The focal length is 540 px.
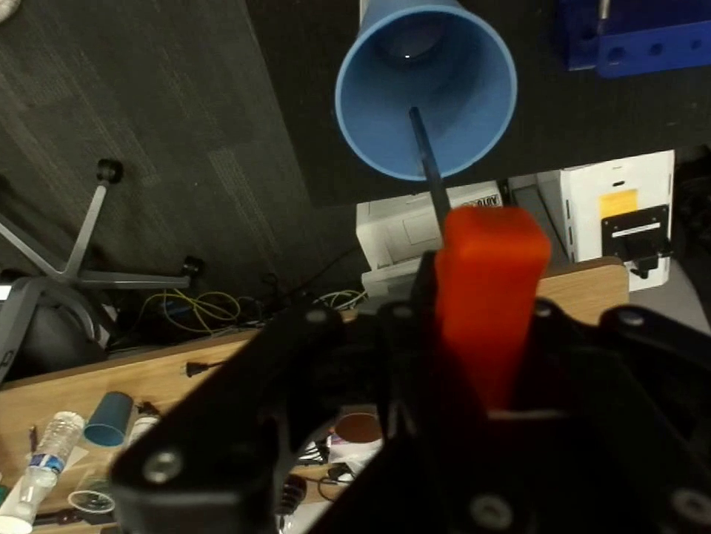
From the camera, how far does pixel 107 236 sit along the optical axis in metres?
1.628

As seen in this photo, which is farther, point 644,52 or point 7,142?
point 7,142

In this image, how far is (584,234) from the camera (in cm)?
133.8

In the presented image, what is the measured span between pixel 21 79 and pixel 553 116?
1398 mm

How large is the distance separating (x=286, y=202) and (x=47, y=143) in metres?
0.645

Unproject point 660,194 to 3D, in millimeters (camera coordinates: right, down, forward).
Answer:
(700, -166, 1247)

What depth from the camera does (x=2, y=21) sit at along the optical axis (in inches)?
49.57

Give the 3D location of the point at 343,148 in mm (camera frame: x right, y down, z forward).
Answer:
(-10, -93, 429)

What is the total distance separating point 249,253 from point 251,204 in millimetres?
171

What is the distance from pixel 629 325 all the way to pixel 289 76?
0.334 metres

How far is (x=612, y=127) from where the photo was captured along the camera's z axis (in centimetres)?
40.2

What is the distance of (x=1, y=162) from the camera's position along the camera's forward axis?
1487 millimetres

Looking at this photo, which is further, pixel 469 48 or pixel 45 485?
pixel 45 485

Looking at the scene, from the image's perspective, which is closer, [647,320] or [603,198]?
[647,320]

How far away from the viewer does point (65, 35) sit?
127.2 centimetres

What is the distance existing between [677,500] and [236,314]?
68.58 inches

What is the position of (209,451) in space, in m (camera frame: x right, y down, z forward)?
(-0.022, 0.028, 0.084)

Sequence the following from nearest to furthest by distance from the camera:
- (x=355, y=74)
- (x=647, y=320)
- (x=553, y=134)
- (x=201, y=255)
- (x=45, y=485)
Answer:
(x=647, y=320)
(x=355, y=74)
(x=553, y=134)
(x=45, y=485)
(x=201, y=255)

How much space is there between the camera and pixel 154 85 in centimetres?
133.5

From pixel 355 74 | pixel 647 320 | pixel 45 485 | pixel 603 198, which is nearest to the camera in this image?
pixel 647 320

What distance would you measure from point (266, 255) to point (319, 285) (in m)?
0.186

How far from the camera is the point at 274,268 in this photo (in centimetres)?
166.6

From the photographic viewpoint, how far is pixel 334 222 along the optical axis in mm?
1549
